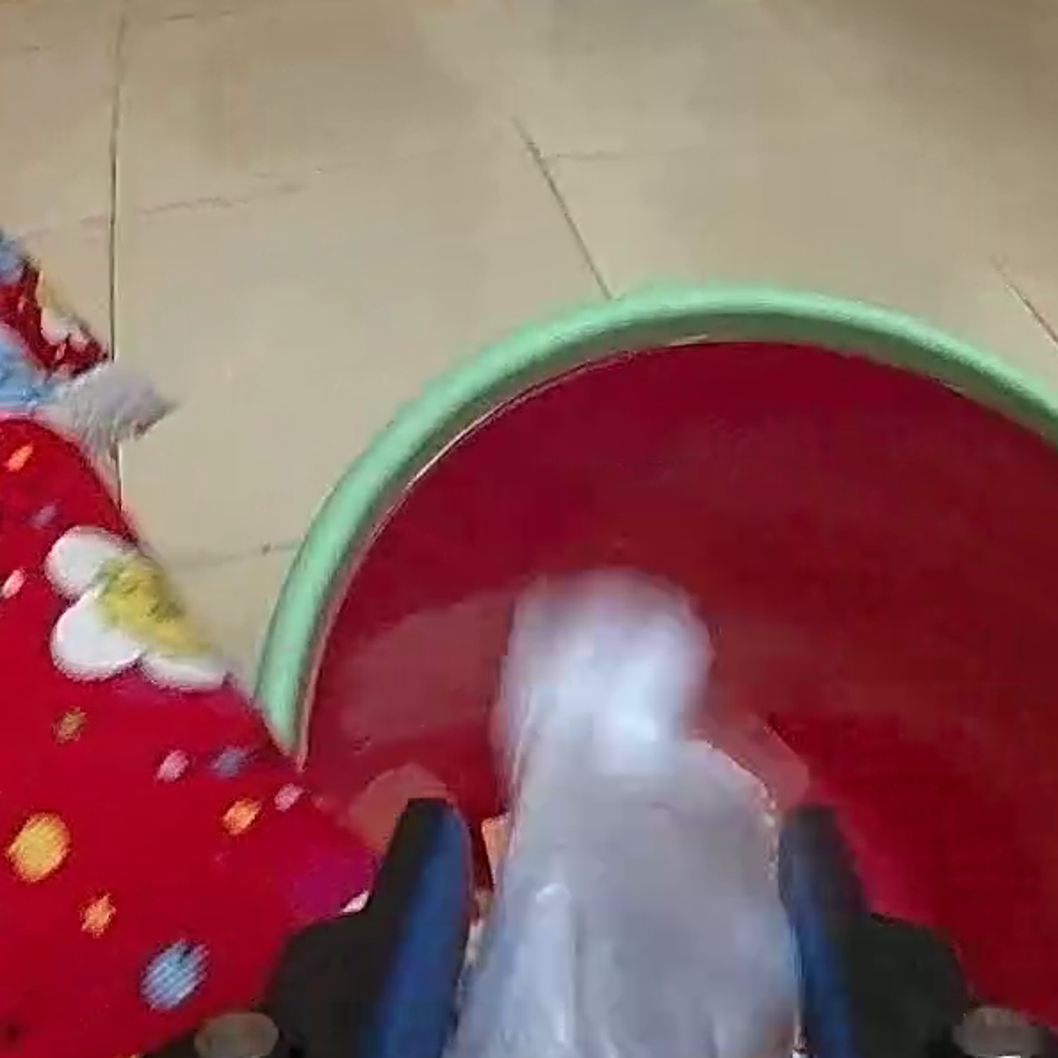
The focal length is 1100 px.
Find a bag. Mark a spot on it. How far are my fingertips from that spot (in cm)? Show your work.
Where the fingertips would meet: pixel (635, 836), depth ≈ 13.1 cm
Bag: pixel (626, 1033), depth ≈ 9.6 cm
Forward = object depth - fingertip depth = 9.6 - 13.1 = -3.5 cm
Right of the fingertips ≈ -0.1 cm
Down from the fingertips ≈ 1.1 cm
Total distance = √(forward² + right² + down²) = √((-3.5)² + (-0.1)² + 1.1²) = 3.7 cm
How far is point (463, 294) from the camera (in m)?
1.070
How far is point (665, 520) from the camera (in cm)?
31.5
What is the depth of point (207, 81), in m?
1.253
